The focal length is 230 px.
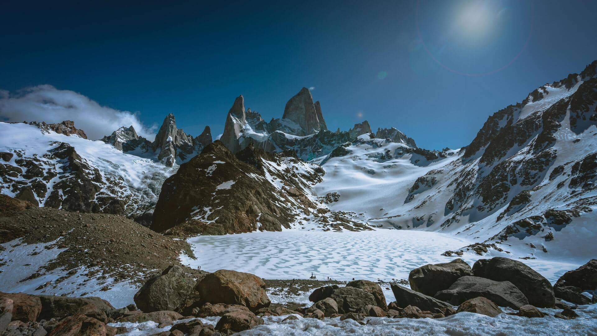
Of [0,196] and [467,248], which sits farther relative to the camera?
[467,248]

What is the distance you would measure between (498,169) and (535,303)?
8980 centimetres

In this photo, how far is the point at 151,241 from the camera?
57.2 ft

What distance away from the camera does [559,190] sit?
41688mm

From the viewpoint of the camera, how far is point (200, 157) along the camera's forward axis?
55.8 meters

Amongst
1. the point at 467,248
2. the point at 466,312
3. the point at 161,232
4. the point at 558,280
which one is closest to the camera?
the point at 466,312

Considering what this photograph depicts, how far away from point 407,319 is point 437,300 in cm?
348

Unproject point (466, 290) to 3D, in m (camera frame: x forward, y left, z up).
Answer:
(9.95, -7.22, -5.25)

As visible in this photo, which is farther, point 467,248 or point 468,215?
point 468,215

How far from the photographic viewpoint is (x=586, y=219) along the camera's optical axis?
24906 mm

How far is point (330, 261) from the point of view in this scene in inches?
778

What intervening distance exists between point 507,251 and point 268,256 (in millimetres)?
27580

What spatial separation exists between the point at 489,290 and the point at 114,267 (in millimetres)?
17417

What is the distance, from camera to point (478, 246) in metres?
28.4

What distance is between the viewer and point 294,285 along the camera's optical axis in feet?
40.9

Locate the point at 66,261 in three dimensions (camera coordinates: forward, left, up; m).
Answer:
(11.80, 11.82, -4.76)

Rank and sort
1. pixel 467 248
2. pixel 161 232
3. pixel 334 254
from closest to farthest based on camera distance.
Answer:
pixel 334 254, pixel 467 248, pixel 161 232

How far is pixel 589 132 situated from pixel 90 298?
10544cm

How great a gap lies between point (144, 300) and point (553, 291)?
53.6ft

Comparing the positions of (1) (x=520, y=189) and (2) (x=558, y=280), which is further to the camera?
(1) (x=520, y=189)

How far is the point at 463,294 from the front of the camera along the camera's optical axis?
9820mm

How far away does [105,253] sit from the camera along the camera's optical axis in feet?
42.8

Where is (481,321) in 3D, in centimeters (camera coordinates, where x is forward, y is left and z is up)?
(656, -518, -436)
